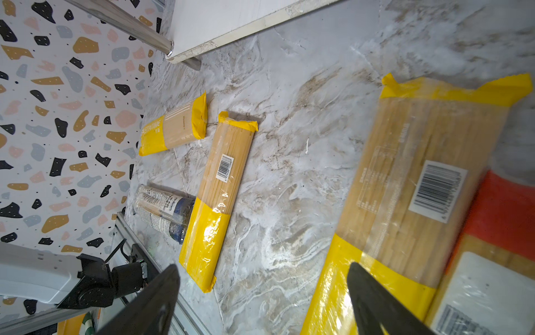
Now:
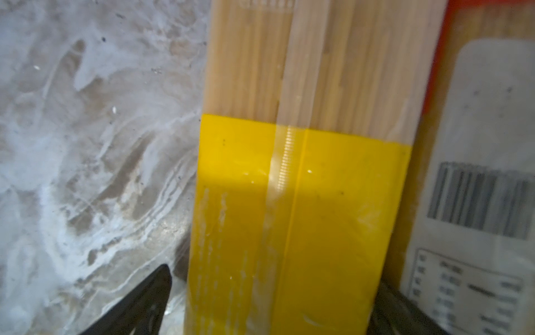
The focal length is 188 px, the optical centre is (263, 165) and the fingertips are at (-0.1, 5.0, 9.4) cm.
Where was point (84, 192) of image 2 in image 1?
[280, 236]
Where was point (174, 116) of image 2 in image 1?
[321, 221]
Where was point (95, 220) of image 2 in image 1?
[280, 248]
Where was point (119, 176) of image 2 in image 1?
[294, 235]
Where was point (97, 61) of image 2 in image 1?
[299, 192]
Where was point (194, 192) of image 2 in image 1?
[321, 256]
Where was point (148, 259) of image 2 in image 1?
[295, 275]
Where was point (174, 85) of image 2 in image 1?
[324, 210]
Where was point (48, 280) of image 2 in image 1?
[257, 263]
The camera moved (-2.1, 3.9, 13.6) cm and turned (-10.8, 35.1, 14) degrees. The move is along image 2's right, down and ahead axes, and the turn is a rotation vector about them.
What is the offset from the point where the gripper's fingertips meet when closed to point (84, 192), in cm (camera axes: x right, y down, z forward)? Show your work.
In image 1: (280, 236)
Lens distortion: small
Without the rotation = (280, 236) rotated by (10.8, -35.1, -14) degrees = (173, 211)
Shift in x = 173 - 84 = 89 px
Pixels from centre = 173 - 263 = -90 px
Depth = (focal length · move right - pixels from centre · move ahead) / shift = (188 · (-2.1) - (-90) · 13.6) / 89 = (-394.8 - (-1224)) / 89 = 829.2 / 89 = 9.3 cm
Right of the camera = (x - centre x) · depth / focal length = (84 - 263) · 9.3 / 188 = -8.9 cm
Down from the camera = (y - centre y) · depth / focal length = (192 - 165) · 9.3 / 188 = 1.3 cm
From the fingertips = (right, down, depth) - fingertips = (-8.9, 1.3, 9.3) - (-0.1, 5.0, 9.4) = (-8.8, -3.7, -0.1) cm
Is that point where the fingertips would close? no
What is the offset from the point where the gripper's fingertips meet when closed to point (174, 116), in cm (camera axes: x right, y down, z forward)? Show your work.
In image 1: (321, 221)
Lens distortion: small, but non-square pixels can throw off triangulation
Depth ≈ 8.9 cm
Right of the camera = (x - centre x) · depth / focal length = (174 - 263) · 8.9 / 188 = -4.2 cm
Down from the camera = (y - centre y) · depth / focal length = (116 - 165) · 8.9 / 188 = -2.3 cm
From the fingertips = (right, down, depth) - fingertips = (-4.2, -2.3, 8.9) - (-0.1, 5.0, 9.4) = (-4.1, -7.3, -0.5) cm
Is that point where the fingertips would close? no
